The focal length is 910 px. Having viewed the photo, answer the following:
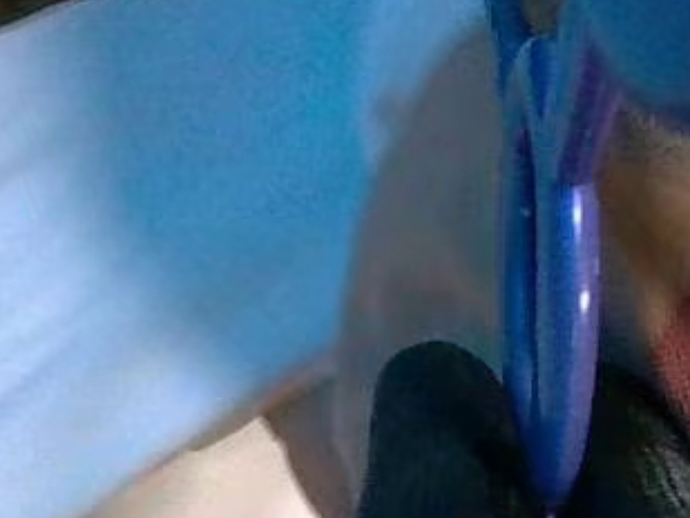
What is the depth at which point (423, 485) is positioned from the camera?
6.5cm

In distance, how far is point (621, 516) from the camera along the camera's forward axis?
6.3cm

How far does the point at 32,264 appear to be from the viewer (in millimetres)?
236

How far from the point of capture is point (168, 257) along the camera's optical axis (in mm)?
220

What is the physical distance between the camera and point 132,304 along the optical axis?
218 mm

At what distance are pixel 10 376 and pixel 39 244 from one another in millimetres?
36

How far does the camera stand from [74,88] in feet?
0.852

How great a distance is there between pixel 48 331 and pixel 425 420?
0.169m

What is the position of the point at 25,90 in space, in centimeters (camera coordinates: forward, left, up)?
(26.8, 8.8, 4.6)

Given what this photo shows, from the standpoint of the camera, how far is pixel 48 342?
0.221 m

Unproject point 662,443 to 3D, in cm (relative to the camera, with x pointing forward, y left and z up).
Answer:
(7.1, -2.6, -1.5)

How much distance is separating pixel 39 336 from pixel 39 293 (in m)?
0.012

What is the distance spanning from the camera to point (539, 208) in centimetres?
6.9

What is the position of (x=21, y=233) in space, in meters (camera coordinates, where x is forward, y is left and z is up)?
(0.243, 0.082, 0.006)

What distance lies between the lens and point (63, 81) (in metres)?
0.263

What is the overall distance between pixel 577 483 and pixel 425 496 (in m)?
0.013
